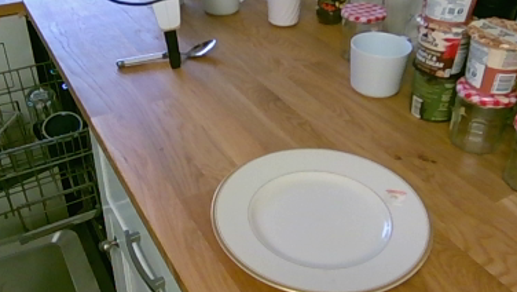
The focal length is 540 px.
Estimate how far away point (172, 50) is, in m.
0.963
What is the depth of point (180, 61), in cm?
98.3
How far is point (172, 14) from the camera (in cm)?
87.9
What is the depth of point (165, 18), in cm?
88.0
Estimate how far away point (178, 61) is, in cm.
98.2
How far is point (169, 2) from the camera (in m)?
0.870
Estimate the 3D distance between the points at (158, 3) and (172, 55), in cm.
12.6
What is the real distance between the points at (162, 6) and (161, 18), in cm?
2.1
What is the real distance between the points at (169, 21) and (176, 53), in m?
0.094
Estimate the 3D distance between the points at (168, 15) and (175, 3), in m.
0.023
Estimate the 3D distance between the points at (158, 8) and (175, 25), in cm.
3.9
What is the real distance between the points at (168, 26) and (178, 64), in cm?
10.9
